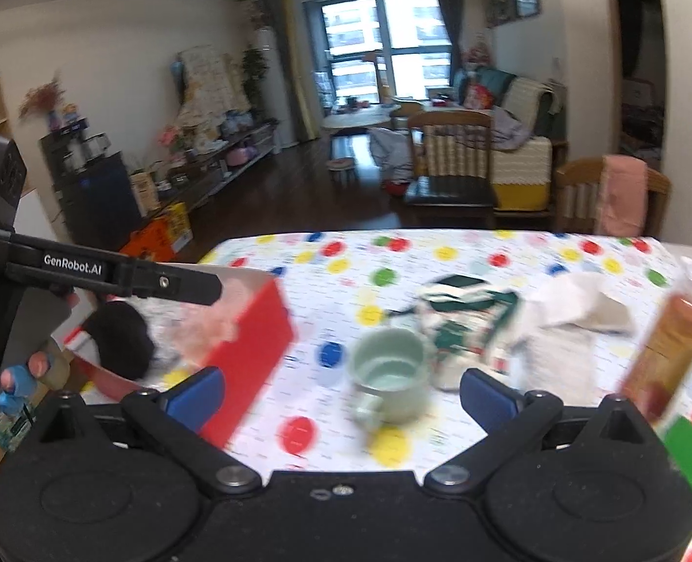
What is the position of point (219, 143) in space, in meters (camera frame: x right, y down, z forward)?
(-1.276, -1.392, 3.364)

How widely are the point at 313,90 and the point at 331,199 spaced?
102.23 inches

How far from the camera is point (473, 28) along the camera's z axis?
349.2 cm

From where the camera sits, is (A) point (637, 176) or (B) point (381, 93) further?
(B) point (381, 93)

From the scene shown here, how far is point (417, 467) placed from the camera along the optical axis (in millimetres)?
319

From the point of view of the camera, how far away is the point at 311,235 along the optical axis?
0.756m

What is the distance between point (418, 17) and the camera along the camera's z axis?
3753 millimetres

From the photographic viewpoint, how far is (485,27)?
10.882 feet

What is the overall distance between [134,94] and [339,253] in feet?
9.446

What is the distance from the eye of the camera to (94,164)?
192.1cm

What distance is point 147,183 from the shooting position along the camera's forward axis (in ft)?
7.690

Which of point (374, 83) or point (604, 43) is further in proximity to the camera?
point (374, 83)

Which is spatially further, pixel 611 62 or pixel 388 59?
pixel 388 59

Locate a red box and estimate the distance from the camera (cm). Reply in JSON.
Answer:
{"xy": [249, 339], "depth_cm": 40.5}

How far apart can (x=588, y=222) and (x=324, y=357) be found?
0.974 meters

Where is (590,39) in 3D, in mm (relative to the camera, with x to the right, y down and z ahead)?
(1310, -1302, 1298)

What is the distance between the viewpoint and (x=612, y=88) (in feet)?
4.619

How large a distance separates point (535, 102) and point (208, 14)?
3628 millimetres
